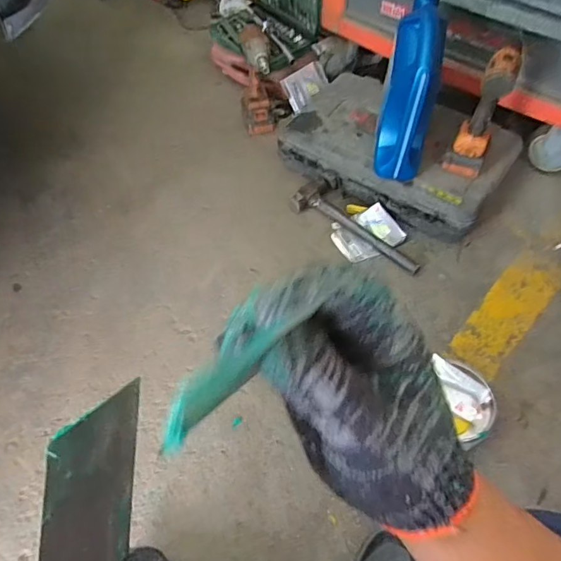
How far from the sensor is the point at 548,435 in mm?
834

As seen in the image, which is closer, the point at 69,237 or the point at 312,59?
the point at 69,237

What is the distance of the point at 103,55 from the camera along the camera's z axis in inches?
58.30

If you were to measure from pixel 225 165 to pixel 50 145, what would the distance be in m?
0.49

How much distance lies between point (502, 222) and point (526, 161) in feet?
0.59

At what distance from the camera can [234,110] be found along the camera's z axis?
1336 millimetres

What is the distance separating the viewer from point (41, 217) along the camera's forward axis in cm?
110.1

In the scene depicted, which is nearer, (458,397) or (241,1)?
(458,397)

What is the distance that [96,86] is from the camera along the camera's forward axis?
142.7 cm

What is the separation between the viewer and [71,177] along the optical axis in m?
1.18

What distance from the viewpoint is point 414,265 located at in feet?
3.36

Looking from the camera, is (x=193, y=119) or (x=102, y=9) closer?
(x=193, y=119)

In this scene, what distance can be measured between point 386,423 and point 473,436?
0.67 m

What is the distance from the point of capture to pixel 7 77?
138.0cm

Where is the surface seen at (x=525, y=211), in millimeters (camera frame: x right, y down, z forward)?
(573, -160, 1149)

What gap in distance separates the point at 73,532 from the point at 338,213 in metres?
1.01

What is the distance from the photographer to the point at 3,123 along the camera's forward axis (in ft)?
4.27

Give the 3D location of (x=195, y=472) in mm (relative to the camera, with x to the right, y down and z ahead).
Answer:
(-151, 341, 797)

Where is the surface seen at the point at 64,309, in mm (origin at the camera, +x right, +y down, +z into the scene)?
(-472, 64, 978)

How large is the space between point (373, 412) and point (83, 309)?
36.38 inches

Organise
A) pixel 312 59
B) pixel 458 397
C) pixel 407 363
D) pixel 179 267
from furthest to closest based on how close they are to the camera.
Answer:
pixel 312 59 → pixel 179 267 → pixel 458 397 → pixel 407 363

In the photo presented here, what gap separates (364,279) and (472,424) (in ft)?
2.24

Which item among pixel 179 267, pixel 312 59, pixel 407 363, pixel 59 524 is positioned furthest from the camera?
pixel 312 59
